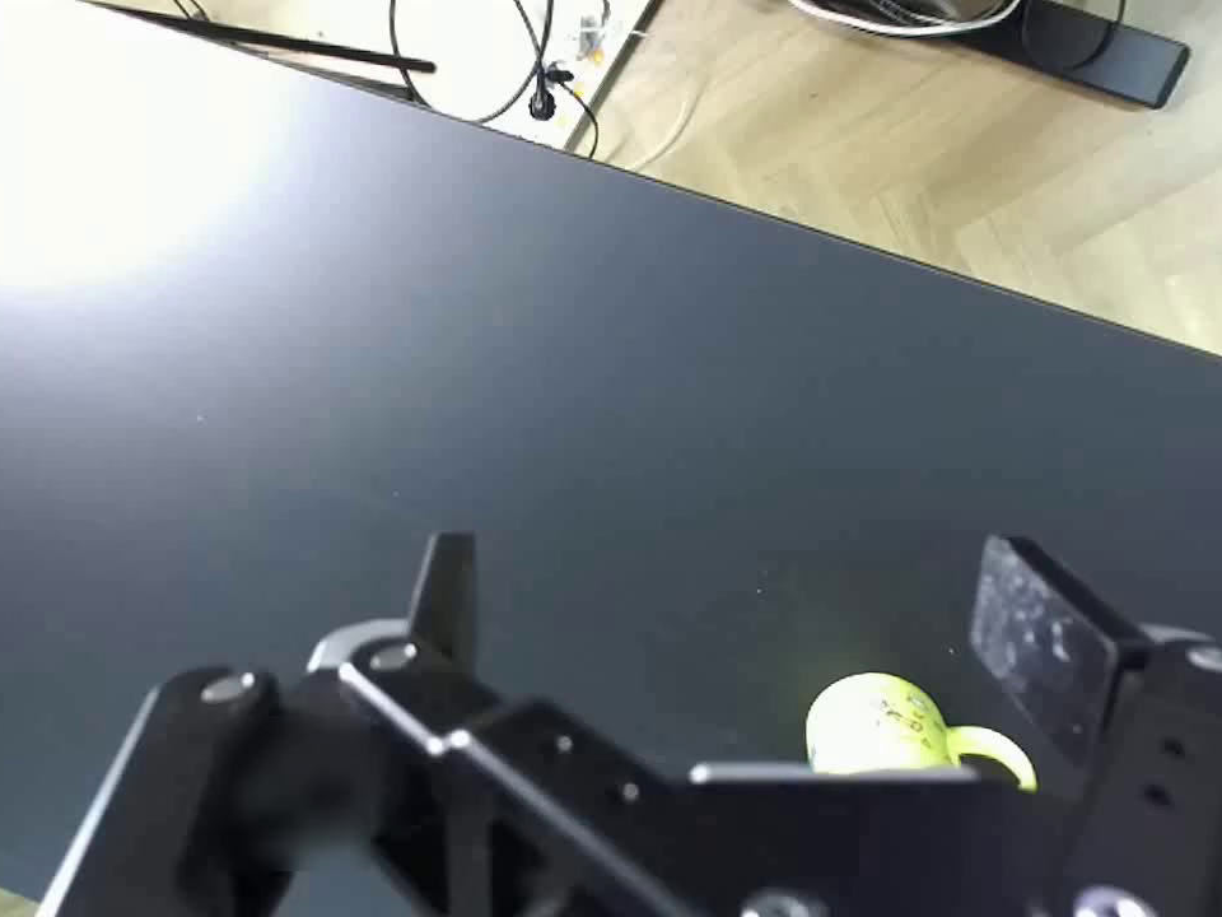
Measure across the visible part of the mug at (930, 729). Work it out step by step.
True span ≈ 11.4 cm
Opposite edges: (807, 719), (1003, 735)
Span in pixels = √((1003 - 807)² + (735 - 719)²) = 197 px
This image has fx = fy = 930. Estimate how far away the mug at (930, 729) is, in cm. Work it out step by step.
Depth = focal length · true span / span in pixels = 930 · 11.4 / 197 = 53.8 cm
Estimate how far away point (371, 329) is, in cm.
57.2
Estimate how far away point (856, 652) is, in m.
0.583
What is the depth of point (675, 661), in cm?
60.7
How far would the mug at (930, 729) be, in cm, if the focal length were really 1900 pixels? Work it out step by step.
Depth = focal length · true span / span in pixels = 1900 · 11.4 / 197 = 109.9 cm
